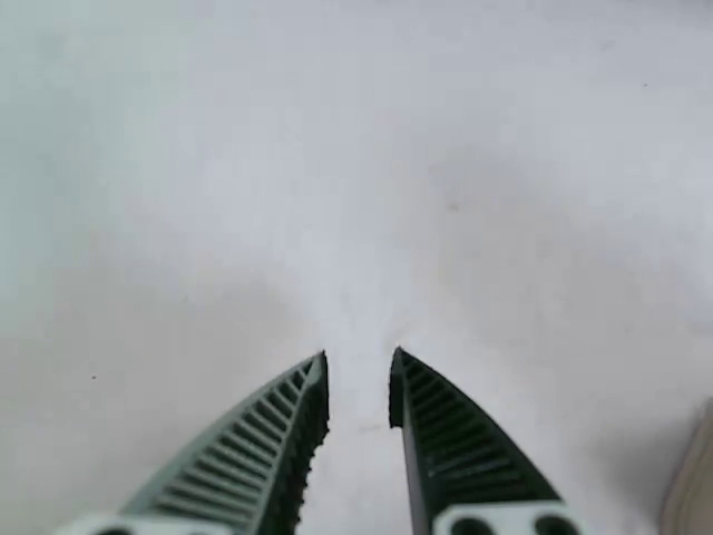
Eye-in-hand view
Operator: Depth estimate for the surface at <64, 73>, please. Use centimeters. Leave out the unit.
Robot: 19.6
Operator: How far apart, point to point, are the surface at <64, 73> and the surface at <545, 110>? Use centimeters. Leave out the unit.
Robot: 19.3
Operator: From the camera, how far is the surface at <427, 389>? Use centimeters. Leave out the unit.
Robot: 10.4
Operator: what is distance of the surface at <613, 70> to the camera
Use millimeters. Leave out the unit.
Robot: 219
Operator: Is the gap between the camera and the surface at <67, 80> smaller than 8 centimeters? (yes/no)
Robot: No.
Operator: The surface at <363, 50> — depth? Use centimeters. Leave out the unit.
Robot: 21.0
